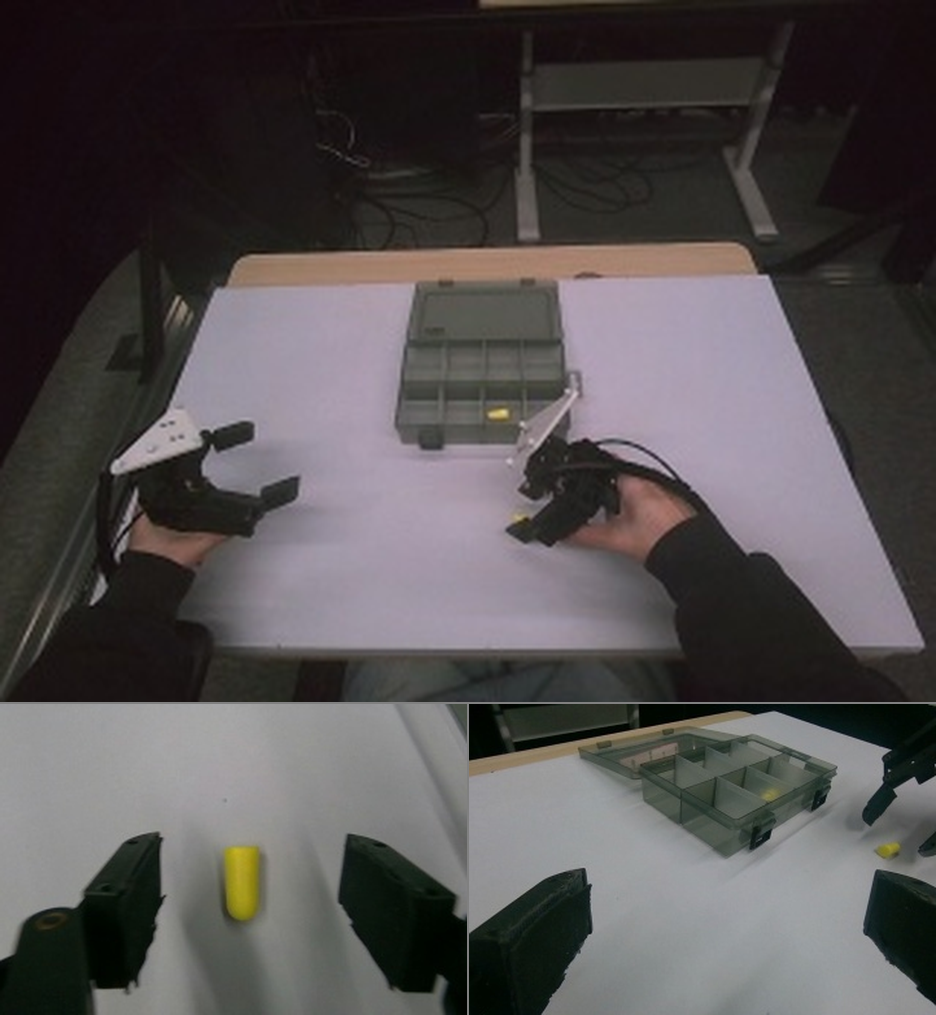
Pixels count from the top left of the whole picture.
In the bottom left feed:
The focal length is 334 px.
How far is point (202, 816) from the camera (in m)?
0.13
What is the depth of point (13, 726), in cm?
14.5
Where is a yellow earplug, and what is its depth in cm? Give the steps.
Position in the image: (242, 881)
Endpoints: (241, 845), (241, 920)
Apparent size = 920 - 845 = 75 px
Actual size ≈ 2.5 cm
Depth = focal length × actual size / apparent size = 334 × 2.5 / 75 = 11.1 cm
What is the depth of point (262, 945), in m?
0.12
